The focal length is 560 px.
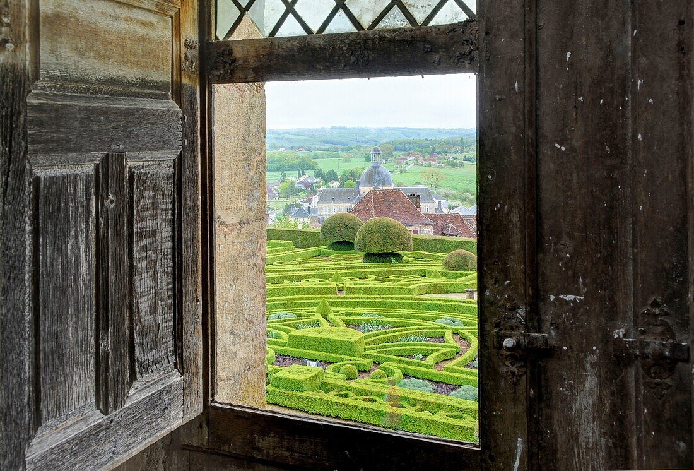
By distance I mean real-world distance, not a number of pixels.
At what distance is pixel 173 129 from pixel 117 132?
272 millimetres

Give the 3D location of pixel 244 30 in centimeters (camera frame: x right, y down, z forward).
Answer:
(-45, -90, 248)

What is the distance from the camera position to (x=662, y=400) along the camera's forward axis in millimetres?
1541

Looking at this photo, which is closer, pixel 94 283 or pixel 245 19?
pixel 94 283

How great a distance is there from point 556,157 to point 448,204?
697 millimetres

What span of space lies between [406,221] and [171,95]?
1.18m

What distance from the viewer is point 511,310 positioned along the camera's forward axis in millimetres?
1718

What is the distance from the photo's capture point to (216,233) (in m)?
2.43

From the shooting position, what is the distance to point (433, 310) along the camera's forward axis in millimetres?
2691

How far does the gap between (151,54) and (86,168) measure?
1.49ft

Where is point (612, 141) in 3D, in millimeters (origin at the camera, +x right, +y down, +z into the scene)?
(753, -268, 1601)

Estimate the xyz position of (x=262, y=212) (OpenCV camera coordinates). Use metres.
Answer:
(-0.42, -0.12, 2.84)

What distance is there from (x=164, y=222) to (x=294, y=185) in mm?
1158

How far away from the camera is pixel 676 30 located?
1504mm

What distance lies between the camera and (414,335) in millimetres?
2725

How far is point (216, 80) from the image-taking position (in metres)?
2.04

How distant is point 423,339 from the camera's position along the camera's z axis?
2.72 metres

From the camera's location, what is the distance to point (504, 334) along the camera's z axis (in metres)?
1.72

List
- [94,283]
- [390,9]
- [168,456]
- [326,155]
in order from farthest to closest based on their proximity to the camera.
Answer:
1. [326,155]
2. [168,456]
3. [390,9]
4. [94,283]

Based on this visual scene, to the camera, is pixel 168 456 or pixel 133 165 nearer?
pixel 133 165

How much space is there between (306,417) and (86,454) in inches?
30.3

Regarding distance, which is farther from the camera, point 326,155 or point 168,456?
point 326,155

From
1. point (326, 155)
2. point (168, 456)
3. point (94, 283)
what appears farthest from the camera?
point (326, 155)
